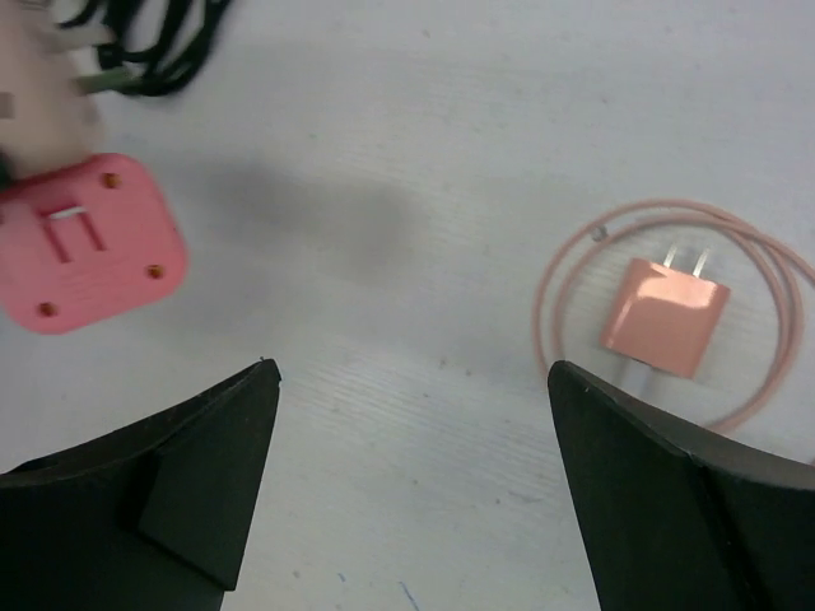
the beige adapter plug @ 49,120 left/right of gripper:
left
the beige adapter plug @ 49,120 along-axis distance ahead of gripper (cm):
7.2
